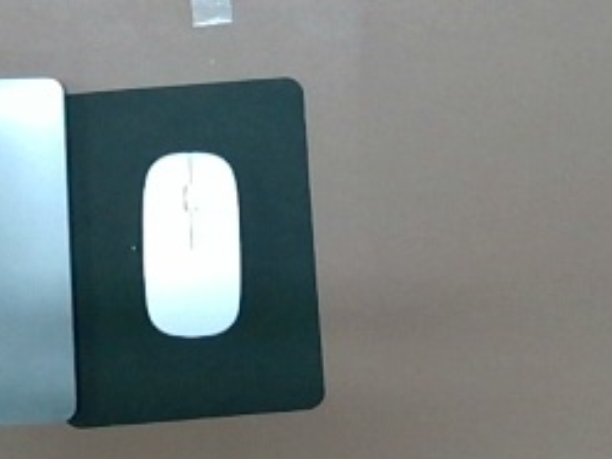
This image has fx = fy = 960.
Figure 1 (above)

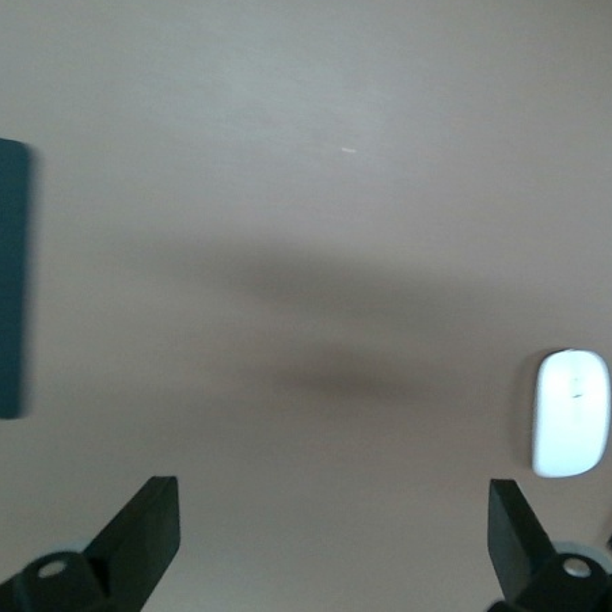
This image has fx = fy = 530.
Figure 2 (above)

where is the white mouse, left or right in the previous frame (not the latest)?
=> Left.
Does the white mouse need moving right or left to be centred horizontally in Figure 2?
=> Left.
